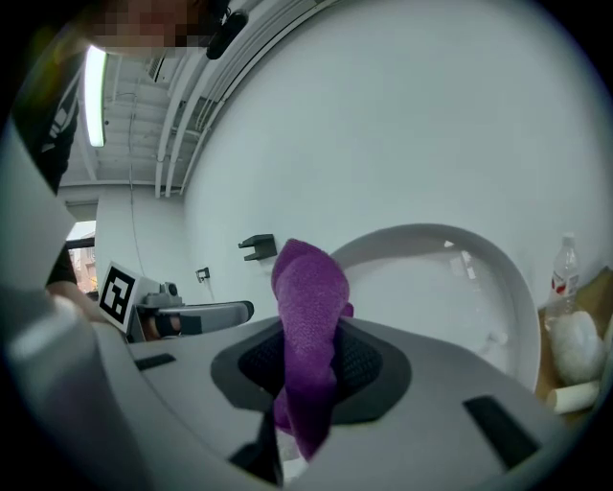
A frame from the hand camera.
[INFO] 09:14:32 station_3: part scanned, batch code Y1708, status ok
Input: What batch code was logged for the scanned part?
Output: The logged batch code was Y1708.
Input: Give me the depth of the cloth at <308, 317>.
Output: 8.2 centimeters
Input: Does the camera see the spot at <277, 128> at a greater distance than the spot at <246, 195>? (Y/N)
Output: N
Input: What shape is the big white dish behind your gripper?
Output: Round or oval
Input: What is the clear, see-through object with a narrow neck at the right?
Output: A plastic bottle
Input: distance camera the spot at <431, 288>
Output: 14.1 centimeters
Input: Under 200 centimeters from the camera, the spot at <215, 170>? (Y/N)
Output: Y
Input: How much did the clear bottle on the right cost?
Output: I can't tell the bottle's price from a photo.
